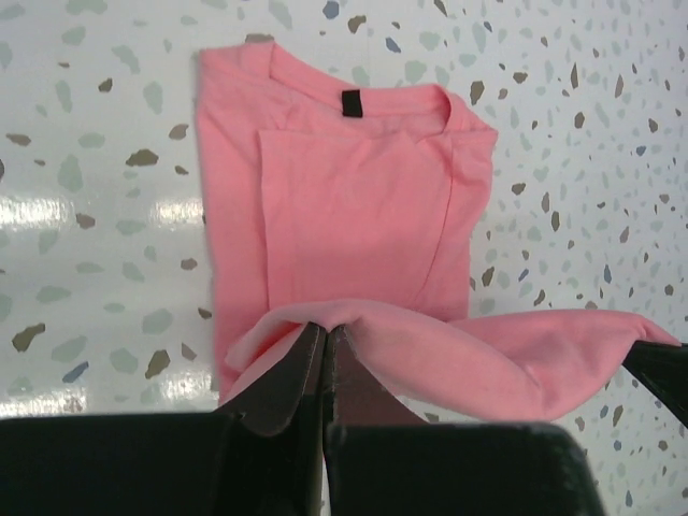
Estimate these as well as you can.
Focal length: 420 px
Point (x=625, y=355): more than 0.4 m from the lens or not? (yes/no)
No
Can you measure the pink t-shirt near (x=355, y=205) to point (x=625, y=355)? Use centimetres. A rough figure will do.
Approximately 20 cm
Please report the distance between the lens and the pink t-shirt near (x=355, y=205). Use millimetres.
Approximately 329 mm
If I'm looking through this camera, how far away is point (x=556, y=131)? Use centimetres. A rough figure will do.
Approximately 43 cm
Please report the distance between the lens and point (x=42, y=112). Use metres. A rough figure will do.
Approximately 0.24 m
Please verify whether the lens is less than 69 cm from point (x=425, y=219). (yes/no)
Yes
